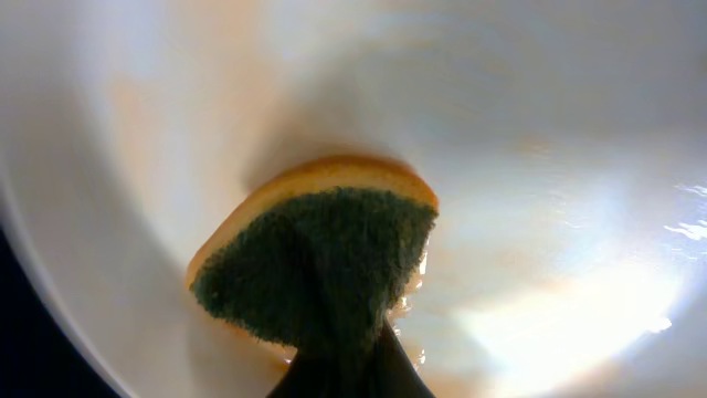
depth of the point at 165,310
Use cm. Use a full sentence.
The z-distance from the camera to the point at 165,310 is 10.2 centimetres.
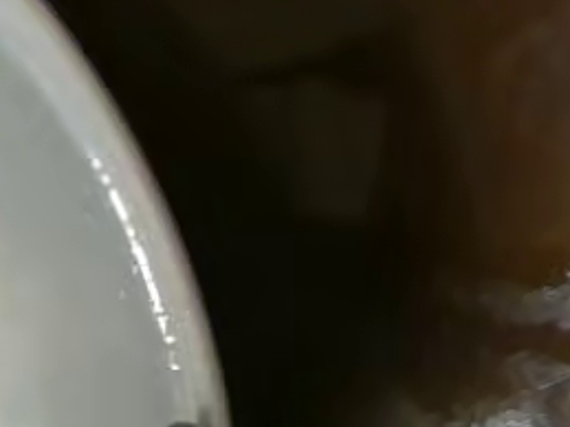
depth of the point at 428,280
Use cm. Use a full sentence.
The z-distance from the camera to the point at 428,280 is 9.2 centimetres.
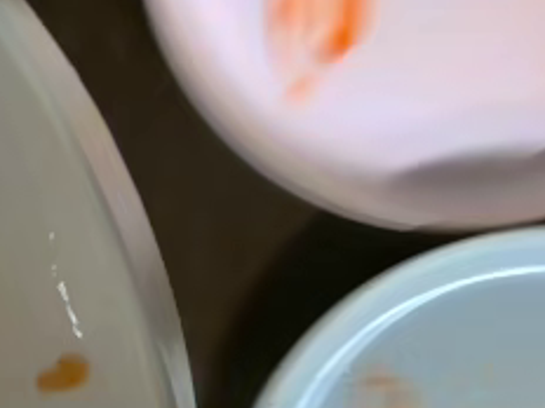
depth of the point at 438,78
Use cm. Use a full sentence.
The z-distance from the camera to the point at 438,78 is 25.4 centimetres.
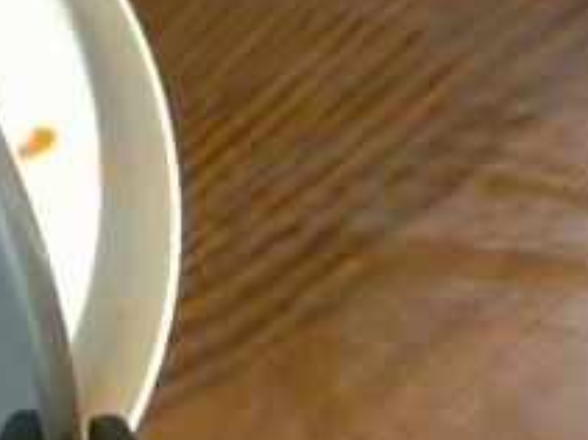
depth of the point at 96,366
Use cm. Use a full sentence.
The z-distance from the camera to the point at 96,366 is 18.8 centimetres.
